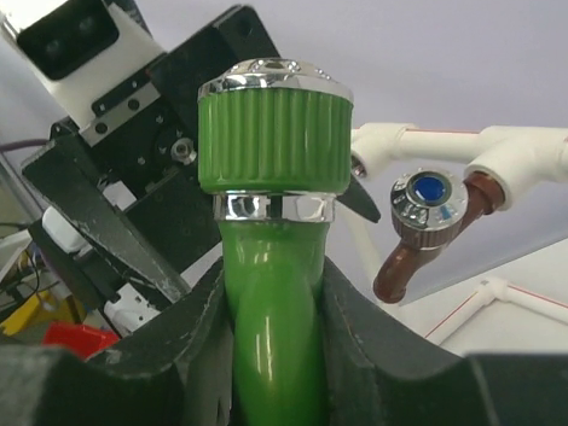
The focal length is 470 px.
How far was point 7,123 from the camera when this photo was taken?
2.391 feet

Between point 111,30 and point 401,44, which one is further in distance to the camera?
point 401,44

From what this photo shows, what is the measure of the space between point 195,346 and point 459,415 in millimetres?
53

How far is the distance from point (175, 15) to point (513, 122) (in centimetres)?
57.0

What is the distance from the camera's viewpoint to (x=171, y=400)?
6.2 centimetres

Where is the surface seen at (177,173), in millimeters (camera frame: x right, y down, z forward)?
(-53, -20, 233)

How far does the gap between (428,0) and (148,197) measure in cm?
63.7

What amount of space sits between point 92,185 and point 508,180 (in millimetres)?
235

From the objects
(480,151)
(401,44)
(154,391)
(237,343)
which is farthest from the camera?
(401,44)

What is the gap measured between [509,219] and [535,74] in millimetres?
256

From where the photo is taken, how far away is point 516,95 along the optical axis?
30.31 inches

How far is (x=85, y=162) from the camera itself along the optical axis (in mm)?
217

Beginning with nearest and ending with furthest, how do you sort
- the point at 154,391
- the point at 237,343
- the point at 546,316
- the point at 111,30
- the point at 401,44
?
the point at 154,391, the point at 237,343, the point at 111,30, the point at 546,316, the point at 401,44

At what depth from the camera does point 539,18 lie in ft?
2.37

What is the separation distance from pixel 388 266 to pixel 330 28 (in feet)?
1.75

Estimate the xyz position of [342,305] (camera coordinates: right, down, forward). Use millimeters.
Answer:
(12, 20, 101)

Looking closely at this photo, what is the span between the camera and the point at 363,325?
9.0cm

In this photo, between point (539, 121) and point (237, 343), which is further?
point (539, 121)

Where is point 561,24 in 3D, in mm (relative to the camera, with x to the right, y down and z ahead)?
(430, -293, 727)

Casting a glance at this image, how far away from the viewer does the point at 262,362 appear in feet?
0.33

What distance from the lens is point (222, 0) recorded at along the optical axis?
0.69 m

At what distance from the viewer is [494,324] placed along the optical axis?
2.268 ft
